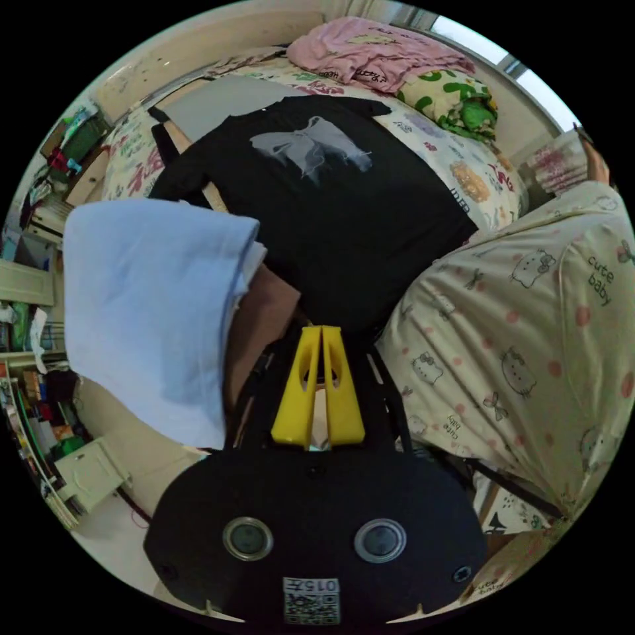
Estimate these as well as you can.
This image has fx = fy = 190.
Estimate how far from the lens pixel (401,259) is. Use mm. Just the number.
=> 405
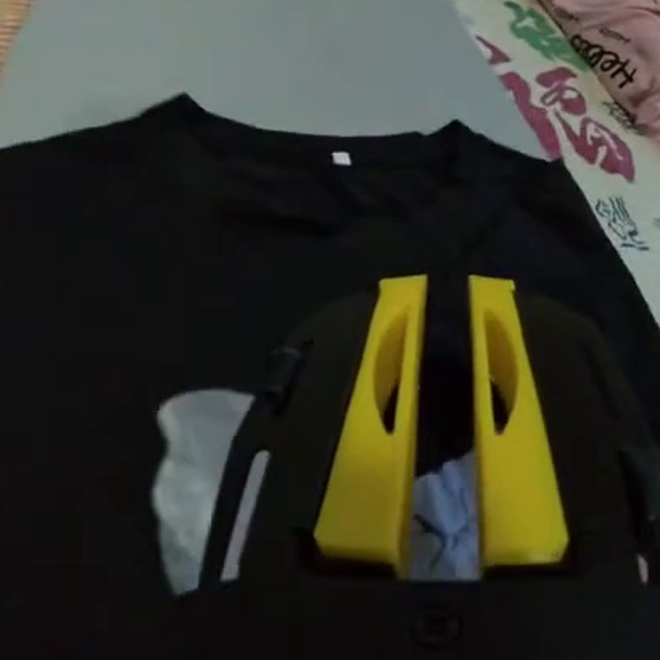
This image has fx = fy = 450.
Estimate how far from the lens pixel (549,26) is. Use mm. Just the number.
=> 659
